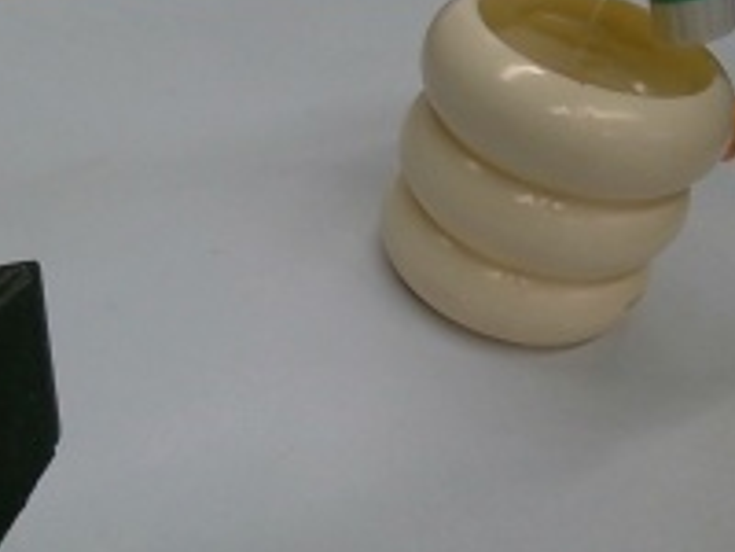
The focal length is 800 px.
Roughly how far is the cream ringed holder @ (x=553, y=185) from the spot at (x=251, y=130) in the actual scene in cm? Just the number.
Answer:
16.5
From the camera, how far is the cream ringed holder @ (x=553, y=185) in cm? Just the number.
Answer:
23.8
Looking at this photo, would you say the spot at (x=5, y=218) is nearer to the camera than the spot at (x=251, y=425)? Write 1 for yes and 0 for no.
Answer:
0
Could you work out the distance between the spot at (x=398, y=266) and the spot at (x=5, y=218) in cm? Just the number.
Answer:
14.3
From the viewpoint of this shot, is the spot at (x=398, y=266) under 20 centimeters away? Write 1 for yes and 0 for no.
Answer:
0
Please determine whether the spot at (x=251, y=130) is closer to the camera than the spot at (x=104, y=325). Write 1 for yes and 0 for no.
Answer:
0
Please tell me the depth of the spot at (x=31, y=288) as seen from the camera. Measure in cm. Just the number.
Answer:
8.4
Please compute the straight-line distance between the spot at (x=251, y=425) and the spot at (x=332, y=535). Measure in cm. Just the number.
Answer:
4.3
